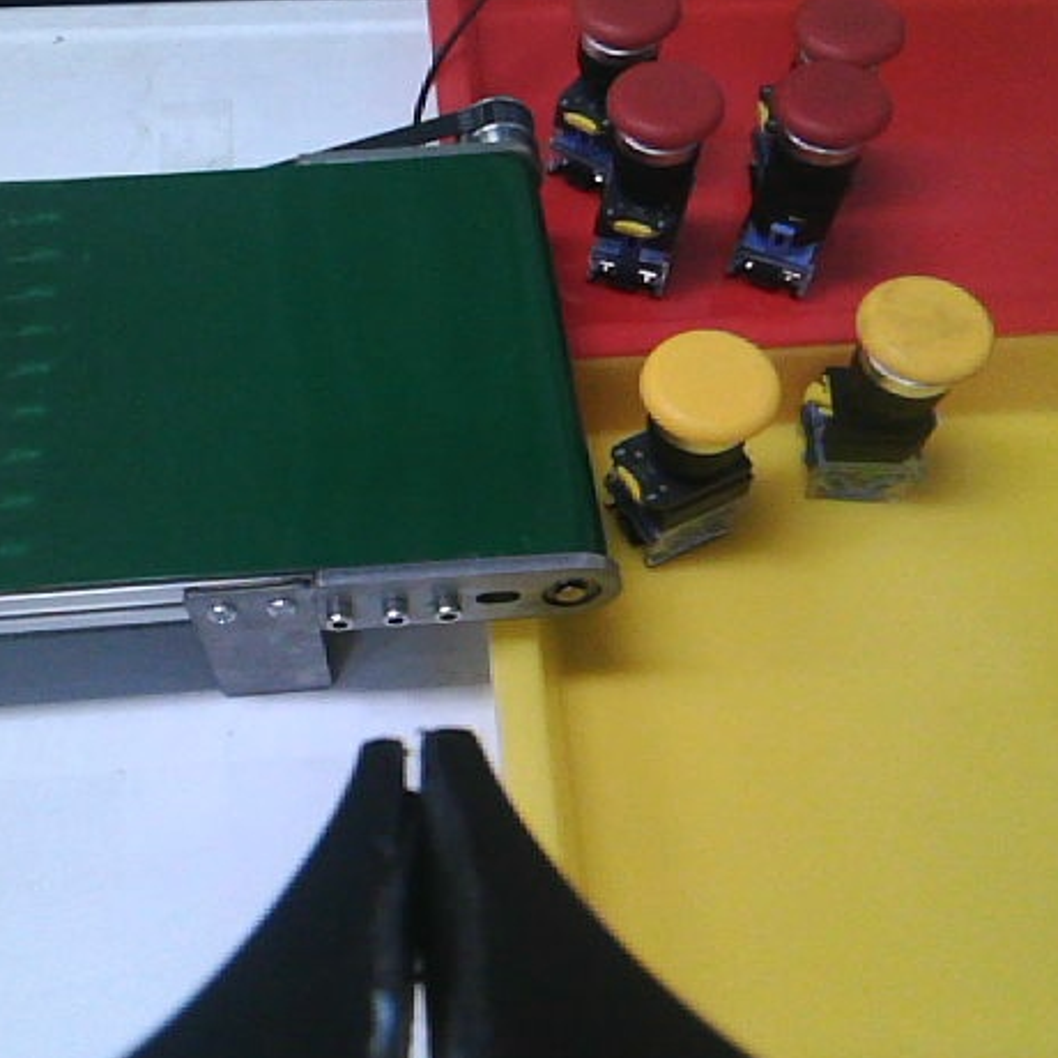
will need to grip the yellow button at (709, 385), how wide is it
Measure in mm. Just the number. -> 36
I need the actual distance from the red plastic tray at (1006, 185) to the yellow button at (709, 385), not the on-screen one. Measure in mm. Just the number. -> 234
Who's farther from the camera here, the yellow button at (709, 385) or the red plastic tray at (1006, 185)? -> red plastic tray
What distance is the yellow tray at (842, 760) from the camera at, in mm? Just the number. -> 334
